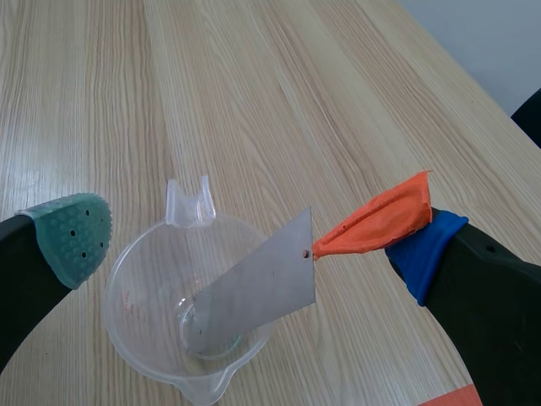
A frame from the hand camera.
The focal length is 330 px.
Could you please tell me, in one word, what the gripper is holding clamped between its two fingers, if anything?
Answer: Nothing
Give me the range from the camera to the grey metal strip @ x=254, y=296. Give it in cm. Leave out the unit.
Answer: 18.3
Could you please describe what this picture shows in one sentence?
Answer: A gripper with its fingers apart is above a wood-grain table, where a flat grey metal piece rests in a clear plastic cup.
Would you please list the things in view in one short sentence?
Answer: In view are a clear plastic cup, a flat grey metal piece, a wood-grain table, black gripper fingers with teal, orange and blue coverings, and part of something orange at the bottom edge.
